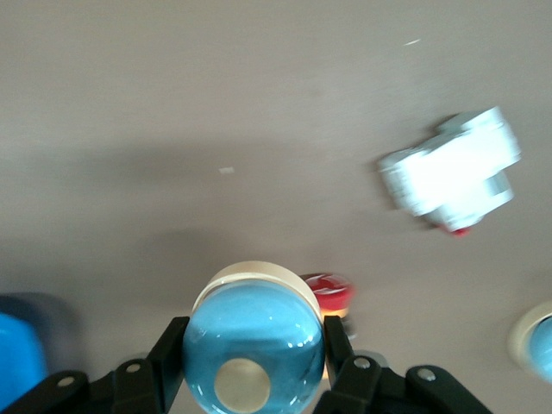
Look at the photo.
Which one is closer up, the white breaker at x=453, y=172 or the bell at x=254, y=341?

It looks like the bell is nearer.

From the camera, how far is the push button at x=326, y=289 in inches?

Somewhere near 10.1 inches.

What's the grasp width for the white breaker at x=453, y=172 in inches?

Around 2.7 inches, I'd say.

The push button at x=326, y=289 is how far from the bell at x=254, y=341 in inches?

5.5 inches or so.

